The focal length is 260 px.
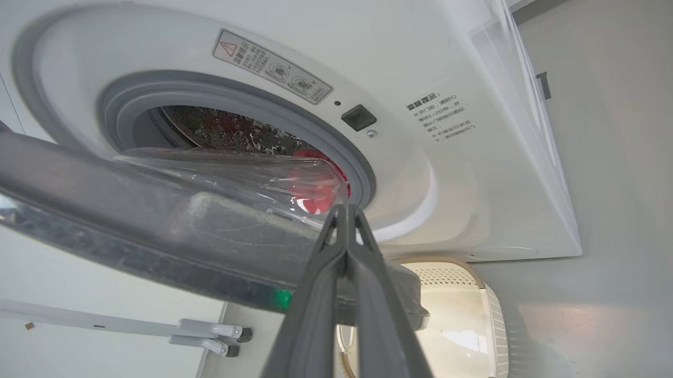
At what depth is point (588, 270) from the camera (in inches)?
14.50

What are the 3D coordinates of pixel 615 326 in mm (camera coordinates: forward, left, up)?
(319, -371, -184)

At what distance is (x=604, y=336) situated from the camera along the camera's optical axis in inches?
12.68

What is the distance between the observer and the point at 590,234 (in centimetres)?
38.5

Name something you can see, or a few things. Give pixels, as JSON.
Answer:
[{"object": "warning-triangle sticker", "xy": [271, 66]}, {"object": "washing machine", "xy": [473, 174]}]

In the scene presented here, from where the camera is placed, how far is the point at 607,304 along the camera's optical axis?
0.335 metres

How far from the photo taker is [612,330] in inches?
12.57

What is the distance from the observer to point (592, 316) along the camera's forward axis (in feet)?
1.117

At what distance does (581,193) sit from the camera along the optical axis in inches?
16.43

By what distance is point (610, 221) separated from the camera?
377 mm
